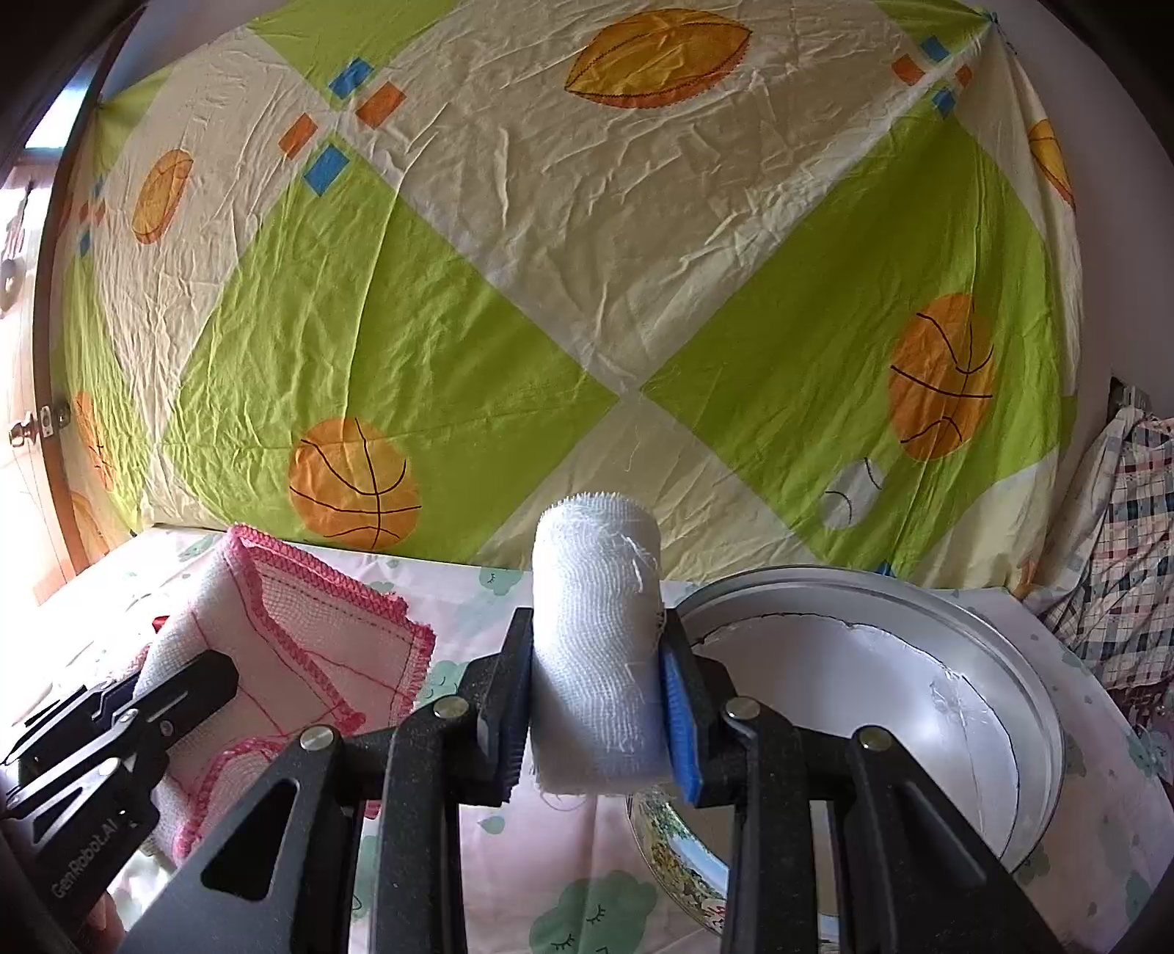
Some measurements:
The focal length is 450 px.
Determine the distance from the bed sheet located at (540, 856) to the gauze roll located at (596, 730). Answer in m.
0.148 meters

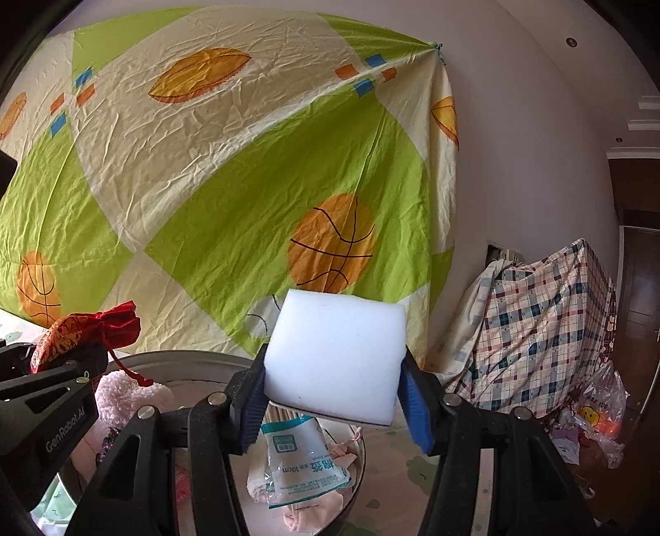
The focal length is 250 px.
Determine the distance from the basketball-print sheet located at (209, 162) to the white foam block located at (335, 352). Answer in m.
0.322 meters

